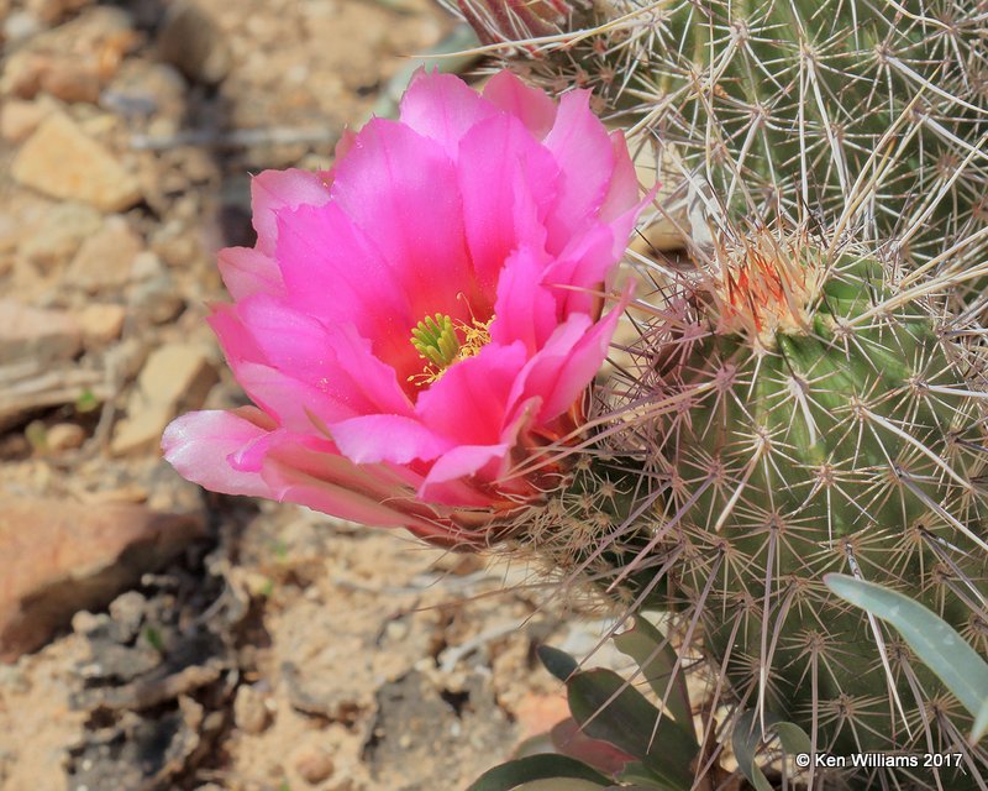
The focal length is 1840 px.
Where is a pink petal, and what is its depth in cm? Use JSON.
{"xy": [409, 215], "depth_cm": 25.9}
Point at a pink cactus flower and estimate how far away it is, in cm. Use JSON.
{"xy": [421, 313], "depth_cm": 26.5}
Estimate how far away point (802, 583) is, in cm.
26.3
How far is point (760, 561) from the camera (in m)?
0.264
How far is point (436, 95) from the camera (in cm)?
26.1
